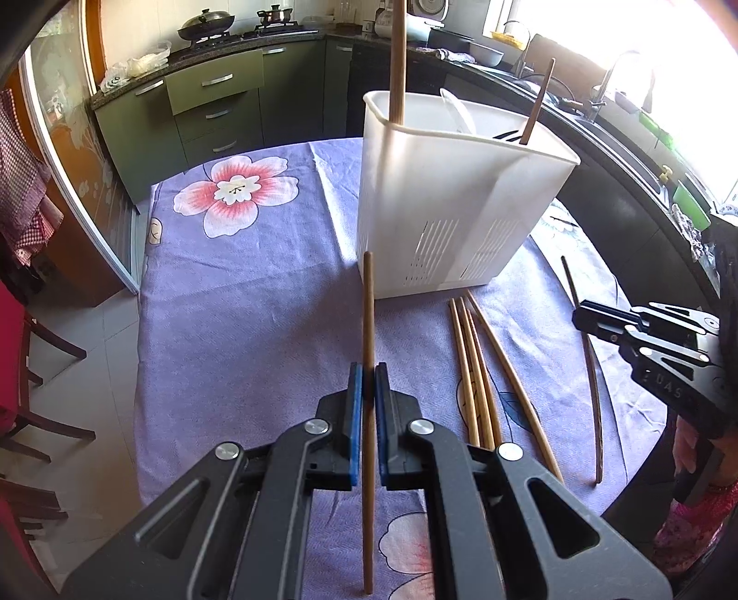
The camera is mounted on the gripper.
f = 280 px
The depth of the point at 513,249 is 21.6 centimeters.
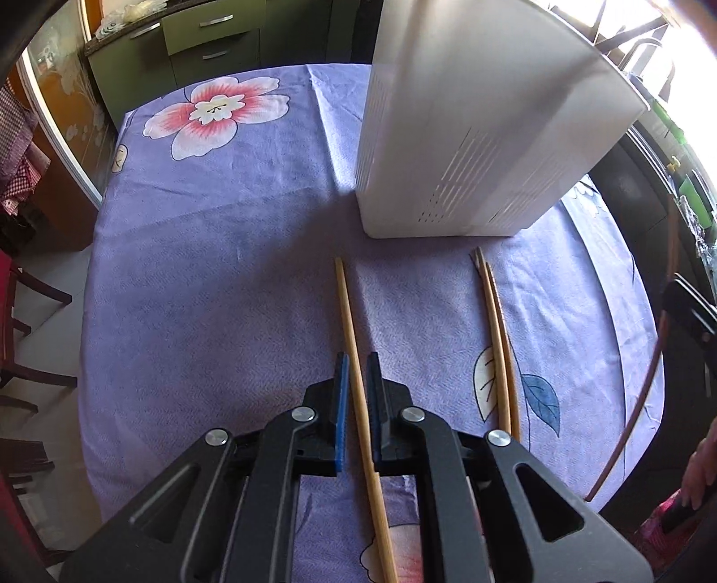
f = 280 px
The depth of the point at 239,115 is 21.2 centimeters.
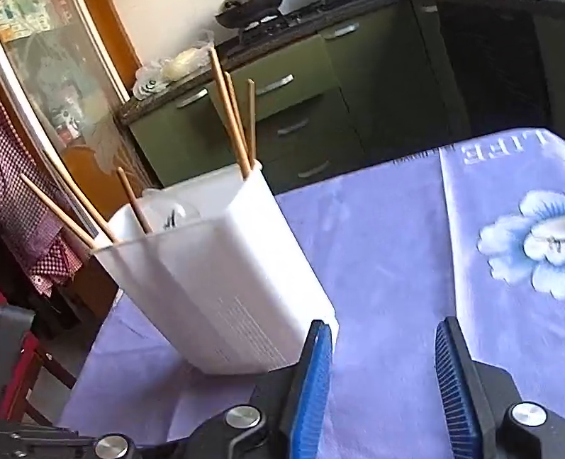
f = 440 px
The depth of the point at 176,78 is 186.2 centimeters.
